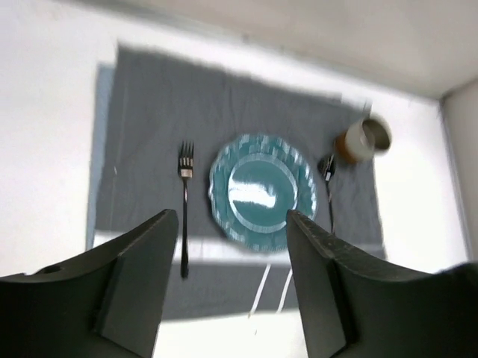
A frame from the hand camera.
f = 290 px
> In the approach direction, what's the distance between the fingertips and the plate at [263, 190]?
23.0 centimeters
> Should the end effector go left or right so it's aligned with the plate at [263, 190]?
right
